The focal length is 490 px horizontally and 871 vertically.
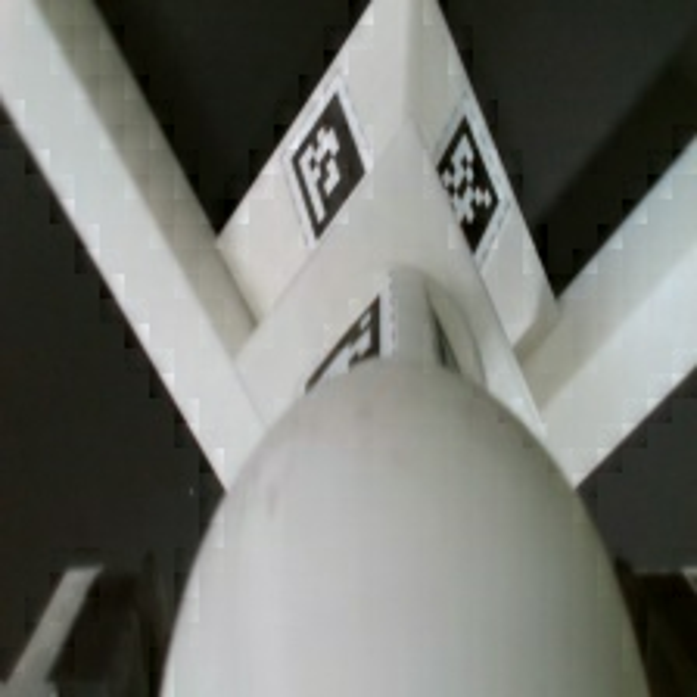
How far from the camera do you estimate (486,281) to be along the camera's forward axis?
158mm

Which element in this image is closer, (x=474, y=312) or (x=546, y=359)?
(x=474, y=312)

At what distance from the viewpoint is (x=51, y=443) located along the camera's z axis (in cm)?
20.2

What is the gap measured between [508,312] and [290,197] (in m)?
0.075

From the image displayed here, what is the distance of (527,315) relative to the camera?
165mm

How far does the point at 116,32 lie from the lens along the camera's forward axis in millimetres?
166

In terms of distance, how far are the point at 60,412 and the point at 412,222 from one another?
0.161 meters

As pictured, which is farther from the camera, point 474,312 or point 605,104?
point 605,104

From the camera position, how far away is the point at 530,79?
16.3cm

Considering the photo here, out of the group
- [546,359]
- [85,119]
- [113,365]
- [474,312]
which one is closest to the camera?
[474,312]

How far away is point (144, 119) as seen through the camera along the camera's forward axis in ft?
0.542

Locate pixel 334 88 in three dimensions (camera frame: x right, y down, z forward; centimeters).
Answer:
(-0.6, -4.6, 15.7)

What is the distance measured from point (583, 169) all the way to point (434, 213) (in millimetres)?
86

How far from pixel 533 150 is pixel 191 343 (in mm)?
120

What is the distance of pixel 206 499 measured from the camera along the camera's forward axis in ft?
0.670

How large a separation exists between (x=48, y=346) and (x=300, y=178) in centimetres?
11.1

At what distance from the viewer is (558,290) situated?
178 millimetres

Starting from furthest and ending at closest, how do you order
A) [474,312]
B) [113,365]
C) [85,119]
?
[113,365] → [85,119] → [474,312]

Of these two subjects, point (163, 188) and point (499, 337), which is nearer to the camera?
point (499, 337)

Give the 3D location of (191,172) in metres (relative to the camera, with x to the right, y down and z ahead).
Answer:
(-0.057, -0.034, 0.174)

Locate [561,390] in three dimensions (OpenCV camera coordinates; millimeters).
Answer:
(65, 8, 154)

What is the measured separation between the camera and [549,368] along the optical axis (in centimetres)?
16.2

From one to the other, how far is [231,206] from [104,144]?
43 mm
